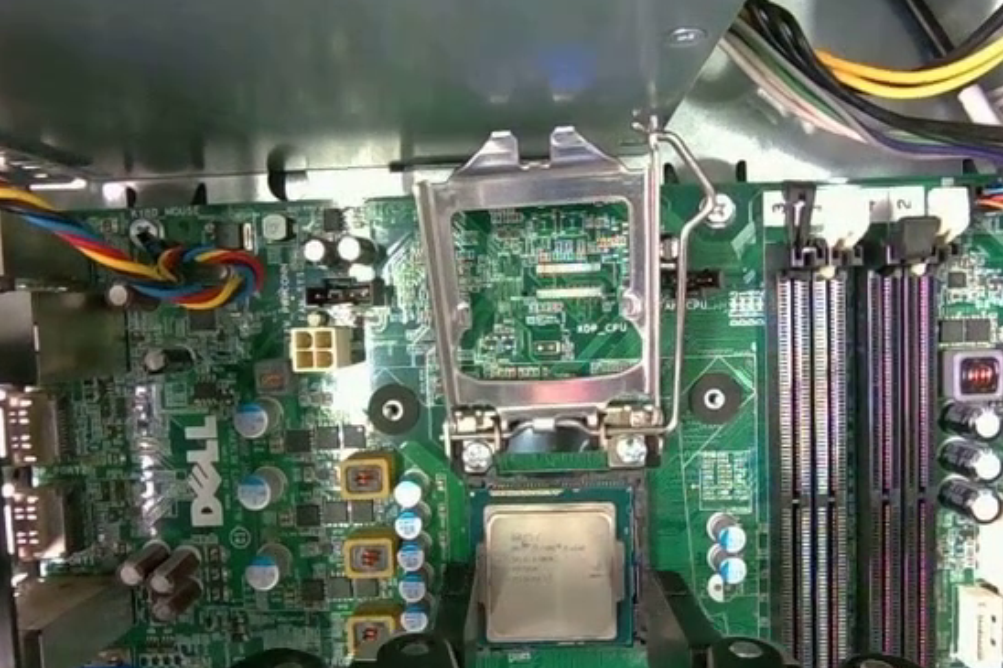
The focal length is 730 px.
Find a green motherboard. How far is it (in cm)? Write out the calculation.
Position in the image: (258, 432)
Endpoints: (73, 502), (940, 478)
Apparent size = √((940 − 73)² + (502 − 478)²) = 867 px
Real size ≈ 20.4 cm
Distance from the camera = focal length × real size ÷ apparent size = 730 × 20.4 ÷ 867 = 17.2 cm
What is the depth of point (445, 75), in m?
0.112
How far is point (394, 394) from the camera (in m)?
0.170
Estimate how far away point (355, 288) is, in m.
0.162
